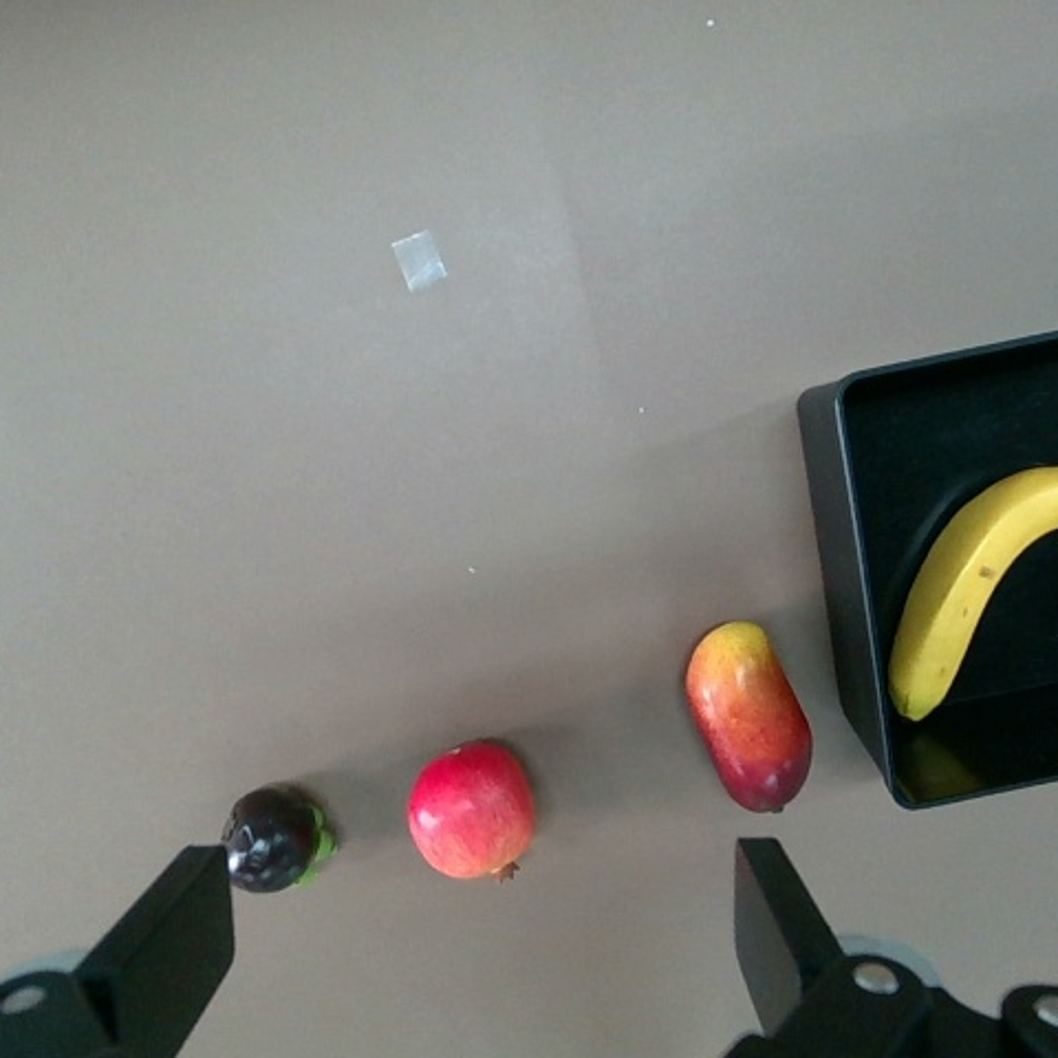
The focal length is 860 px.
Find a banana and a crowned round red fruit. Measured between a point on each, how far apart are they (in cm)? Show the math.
Banana: pixel (1037, 501), depth ≈ 50.1 cm
Crowned round red fruit: pixel (470, 803), depth ≈ 50.0 cm
Difference across the image ≈ 37.8 cm
Depth difference = 50.1 − 50.0 = 0.1 cm
Total distance = √(difference across the image² + depth difference²) = √(37.8² + 0.1²) = 37.8 cm
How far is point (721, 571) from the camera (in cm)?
54.5
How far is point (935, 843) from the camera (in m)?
0.58
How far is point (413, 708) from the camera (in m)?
0.56
